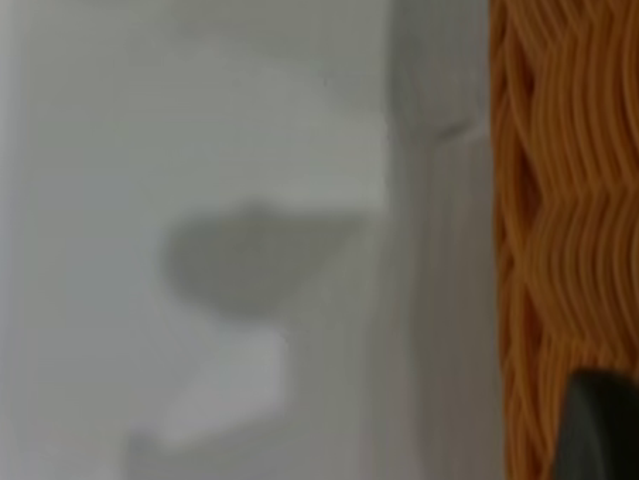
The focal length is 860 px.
What's the depth of pixel column 331, row 133 in this frame?
Answer: 26.9 cm.
In this image, is pixel column 85, row 391 over 10 cm away from the camera? Return a boolean.
Answer: True
How far is pixel column 166, row 147 from me, looking through this camera?
Answer: 27.0 cm.
